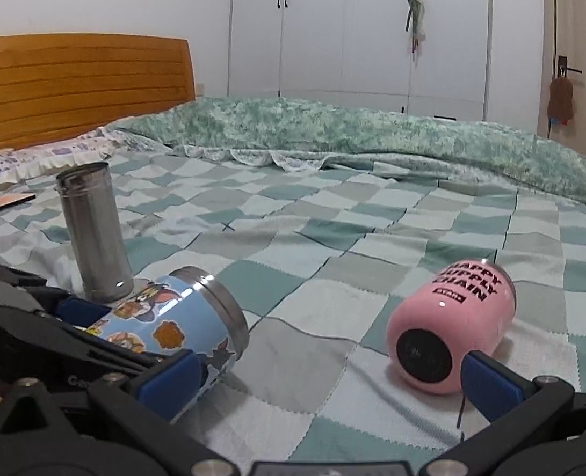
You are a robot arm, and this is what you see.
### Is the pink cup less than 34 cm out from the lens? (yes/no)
Yes.

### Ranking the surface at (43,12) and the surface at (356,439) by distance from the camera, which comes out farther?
The surface at (43,12).

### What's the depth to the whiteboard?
Not found.

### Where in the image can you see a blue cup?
(175,328)

